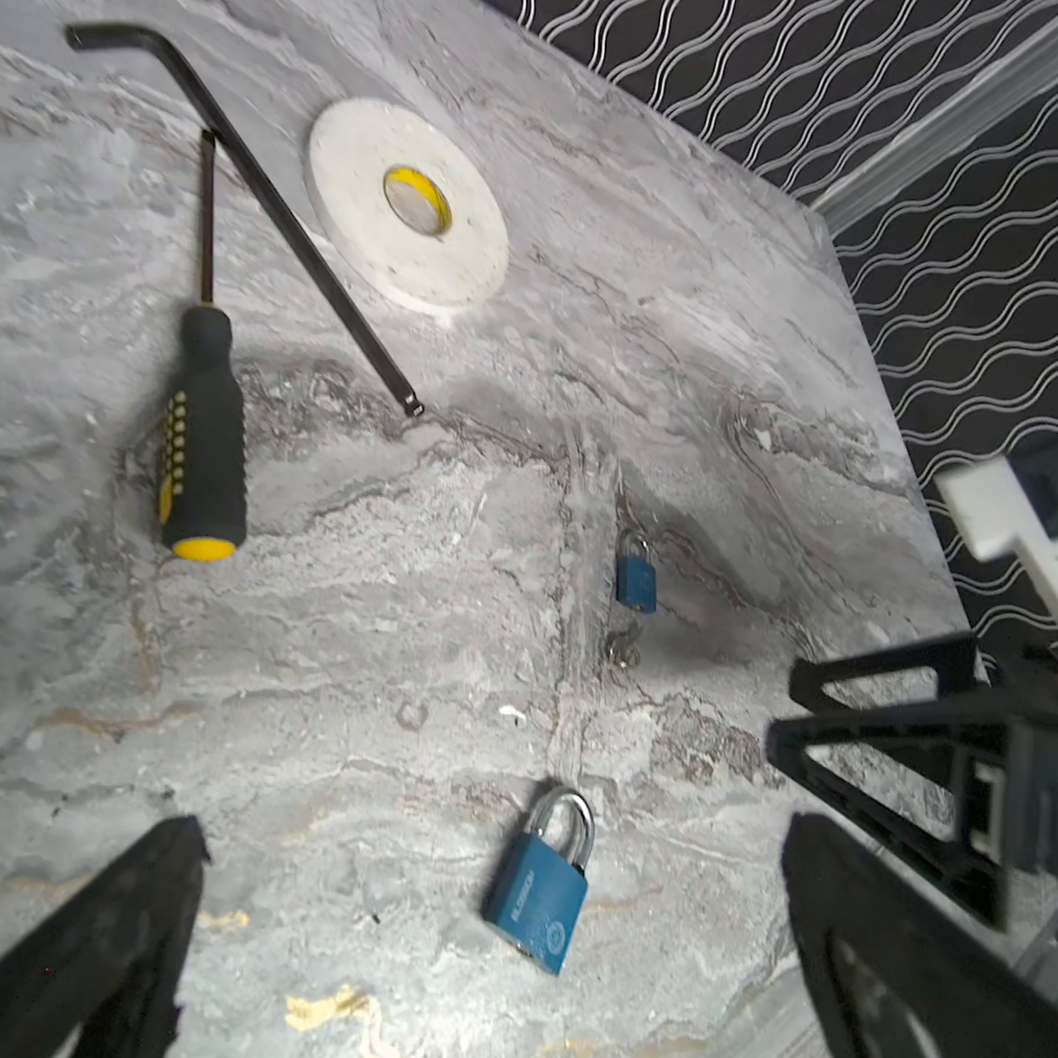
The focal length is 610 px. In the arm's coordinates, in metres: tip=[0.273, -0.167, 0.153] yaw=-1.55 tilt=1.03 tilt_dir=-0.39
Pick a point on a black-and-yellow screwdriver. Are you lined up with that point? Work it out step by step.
Black-and-yellow screwdriver: at (203, 441)
Spot straight below the gripper: (248, 835)
Gap right in the picture ≈ -0.042 m
Gap up in the picture ≈ 0.113 m
Picture right, in the arm's axes = (cos(yaw), sin(yaw)) = (cos(-1.55), sin(-1.55)) = (0.021, -1.000)
Picture up, in the arm's axes = (-sin(yaw), cos(yaw)) = (1.000, 0.021)
Move = gap right · picture right + gap up · picture up = -0.042 · (0.021, -1.000) + 0.113 · (1.000, 0.021) = (0.112, 0.044) m
New position = tip + move = (0.273, -0.167) + (0.112, 0.044) = (0.385, -0.123) m
Distance to move = √(0.112² + 0.044²) = 0.120 m
Lined up (within 0.02 m)? 0.120 ≥ 0.02, so no
